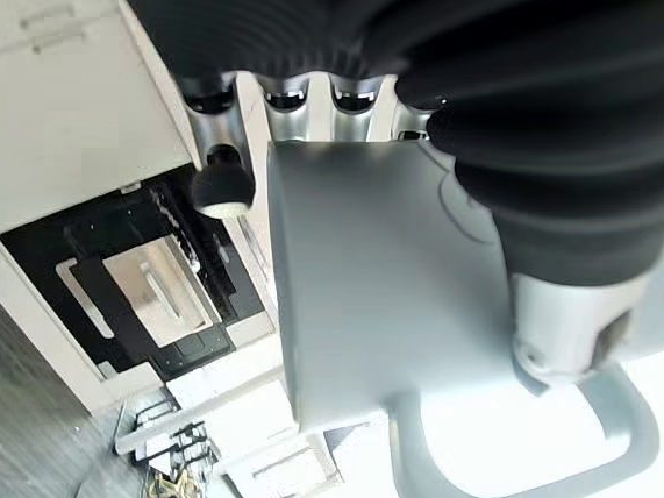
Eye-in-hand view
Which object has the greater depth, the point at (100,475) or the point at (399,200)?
the point at (100,475)
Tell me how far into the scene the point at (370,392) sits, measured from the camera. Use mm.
~85 mm
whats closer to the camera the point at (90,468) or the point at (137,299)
the point at (137,299)
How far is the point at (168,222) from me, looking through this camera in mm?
~951 mm
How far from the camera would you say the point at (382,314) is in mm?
~84 mm
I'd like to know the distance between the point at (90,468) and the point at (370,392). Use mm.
~1505 mm
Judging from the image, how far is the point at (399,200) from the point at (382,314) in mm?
~30 mm
